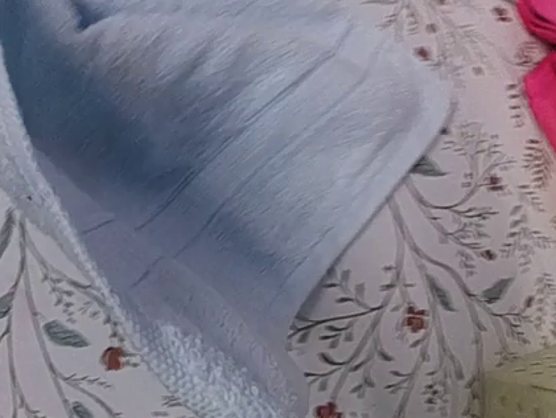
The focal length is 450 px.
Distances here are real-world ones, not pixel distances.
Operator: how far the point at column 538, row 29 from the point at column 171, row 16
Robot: 269 mm
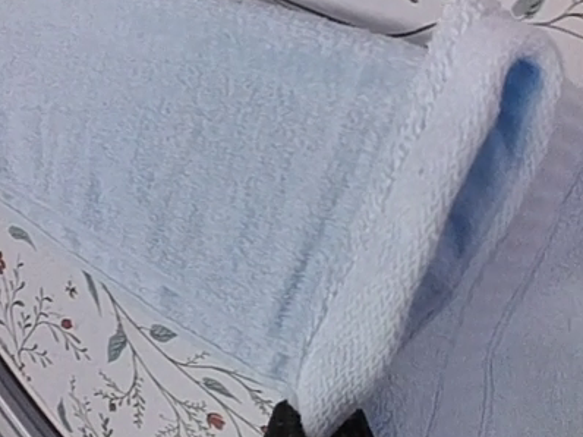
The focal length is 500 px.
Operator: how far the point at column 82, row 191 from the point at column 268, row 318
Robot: 136 mm
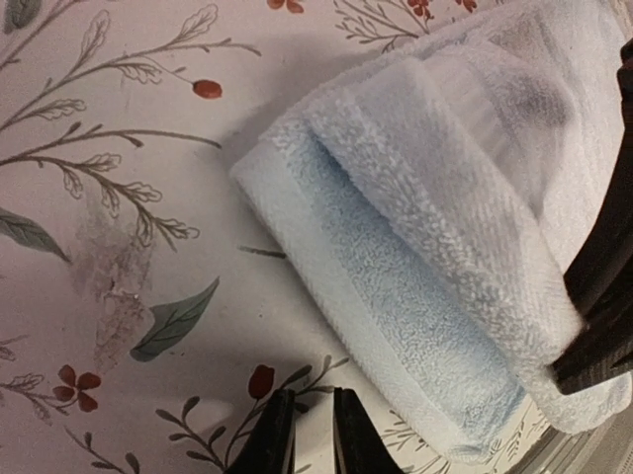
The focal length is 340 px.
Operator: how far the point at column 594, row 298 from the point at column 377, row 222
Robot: 65 mm
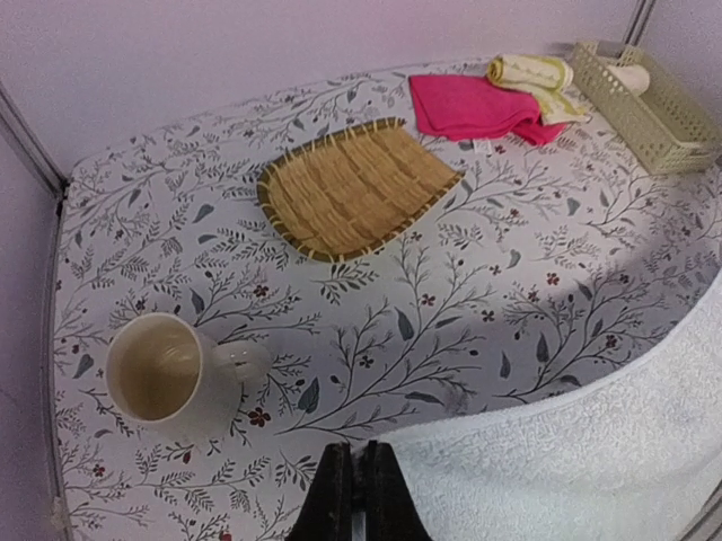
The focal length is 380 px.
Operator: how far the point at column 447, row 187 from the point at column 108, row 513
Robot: 482 mm
